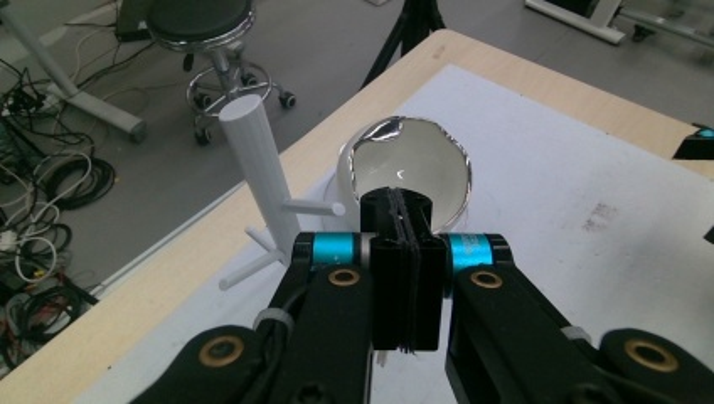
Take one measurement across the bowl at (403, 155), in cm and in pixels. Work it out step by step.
Real size ≈ 13.2 cm
Edges: (337, 172), (470, 175)
Size in the image = √((470 − 337)² + (175 − 172)²) = 133 px
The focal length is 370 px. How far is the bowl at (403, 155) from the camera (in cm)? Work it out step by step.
Distance from the camera = focal length × real size / size in the image = 370 × 13.2 / 133 = 36.7 cm
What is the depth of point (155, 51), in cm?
174.9
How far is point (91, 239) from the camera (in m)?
1.18
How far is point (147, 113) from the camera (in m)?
1.50
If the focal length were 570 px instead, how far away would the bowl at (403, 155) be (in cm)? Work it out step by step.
Distance from the camera = focal length × real size / size in the image = 570 × 13.2 / 133 = 56.6 cm
